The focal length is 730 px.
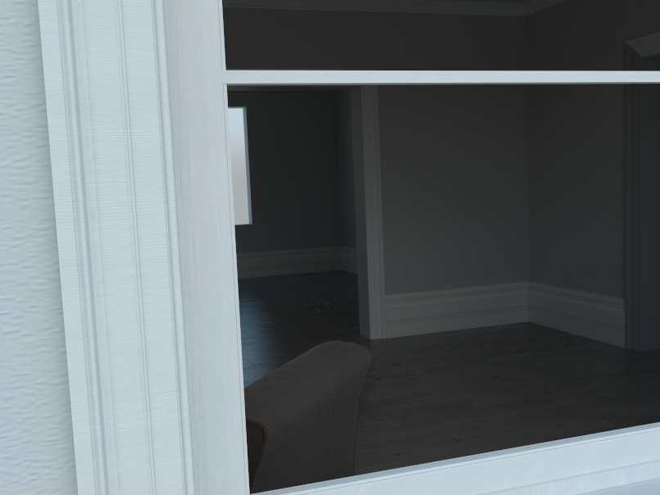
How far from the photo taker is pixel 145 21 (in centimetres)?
80

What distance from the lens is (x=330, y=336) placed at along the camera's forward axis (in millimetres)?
6219

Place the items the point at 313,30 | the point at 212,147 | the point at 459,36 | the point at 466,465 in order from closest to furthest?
the point at 212,147
the point at 466,465
the point at 313,30
the point at 459,36

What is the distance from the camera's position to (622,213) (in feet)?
17.7

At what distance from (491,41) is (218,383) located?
5788mm

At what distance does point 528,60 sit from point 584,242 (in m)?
1.69

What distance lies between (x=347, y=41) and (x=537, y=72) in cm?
486

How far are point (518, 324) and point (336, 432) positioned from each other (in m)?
4.52

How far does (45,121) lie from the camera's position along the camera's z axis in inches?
30.6

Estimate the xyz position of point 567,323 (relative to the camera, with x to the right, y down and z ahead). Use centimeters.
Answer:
(194, 62, 601)

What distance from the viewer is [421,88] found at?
6.06 m

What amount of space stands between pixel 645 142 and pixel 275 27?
111 inches

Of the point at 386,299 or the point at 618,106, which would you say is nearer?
the point at 618,106

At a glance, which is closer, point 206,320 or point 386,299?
point 206,320

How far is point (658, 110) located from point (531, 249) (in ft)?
5.56

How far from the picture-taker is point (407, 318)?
611 cm

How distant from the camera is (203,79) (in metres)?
0.97

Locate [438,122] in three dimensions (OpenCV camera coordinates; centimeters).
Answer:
(90, -104, 613)

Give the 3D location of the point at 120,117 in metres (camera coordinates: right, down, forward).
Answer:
(-0.23, -0.14, 0.79)

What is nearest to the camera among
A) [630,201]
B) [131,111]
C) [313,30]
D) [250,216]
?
[131,111]

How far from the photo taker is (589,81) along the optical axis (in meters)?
1.18

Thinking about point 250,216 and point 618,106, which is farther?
point 250,216

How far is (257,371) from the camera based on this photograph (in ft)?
16.8
